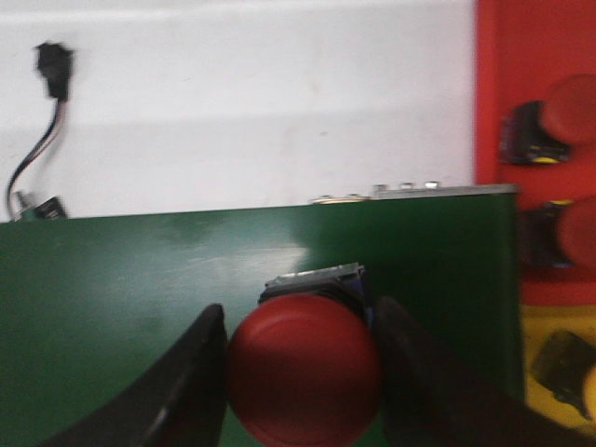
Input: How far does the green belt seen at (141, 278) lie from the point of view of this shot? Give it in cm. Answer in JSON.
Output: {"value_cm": 25.5}
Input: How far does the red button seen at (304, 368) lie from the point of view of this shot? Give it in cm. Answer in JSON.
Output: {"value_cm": 9.7}
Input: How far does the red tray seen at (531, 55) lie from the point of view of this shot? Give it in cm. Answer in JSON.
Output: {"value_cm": 31.5}
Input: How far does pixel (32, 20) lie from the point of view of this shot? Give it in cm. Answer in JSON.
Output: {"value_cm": 35.4}
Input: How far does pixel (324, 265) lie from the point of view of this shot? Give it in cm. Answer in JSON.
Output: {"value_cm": 24.7}
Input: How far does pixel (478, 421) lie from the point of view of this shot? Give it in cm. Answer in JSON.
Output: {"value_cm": 6.4}
